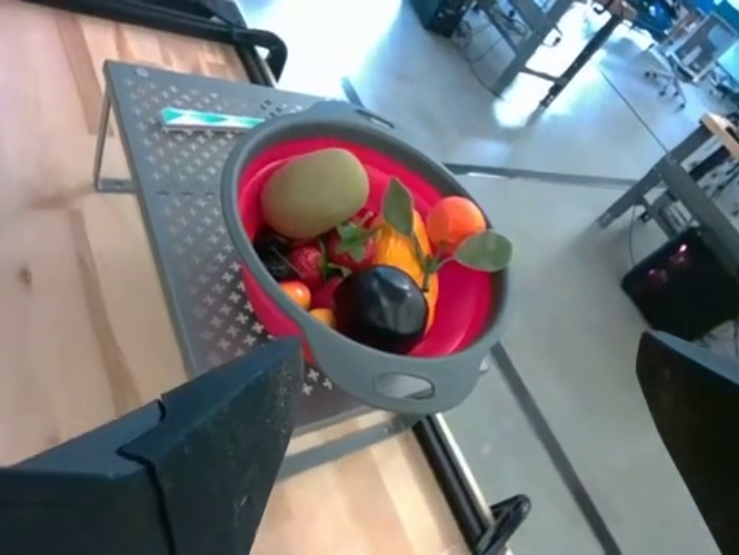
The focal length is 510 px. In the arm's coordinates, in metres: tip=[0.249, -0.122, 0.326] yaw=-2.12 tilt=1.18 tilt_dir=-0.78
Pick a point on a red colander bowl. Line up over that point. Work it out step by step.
Red colander bowl: at (467, 306)
Spot straight below the gripper: below the image
Offset right in the image ~ 0.096 m
Offset up in the image ~ 0.168 m
Image right, in the arm's axes = (cos(yaw), sin(yaw)) = (cos(-2.12), sin(-2.12)) = (-0.522, -0.853)
Image up, in the arm's axes = (-sin(yaw), cos(yaw)) = (0.853, -0.522)
Move = offset right * image right + offset up * image up = 0.096 * (-0.522, -0.853) + 0.168 * (0.853, -0.522) = (0.093, -0.170) m
Goal = tip + move = (0.249, -0.122) + (0.093, -0.170) = (0.342, -0.292) m
Length of the move = sqrt(0.093**2 + (-0.170)**2) = 0.194 m
Already lined up (within 0.02 m)? 0.194 >= 0.02, so no
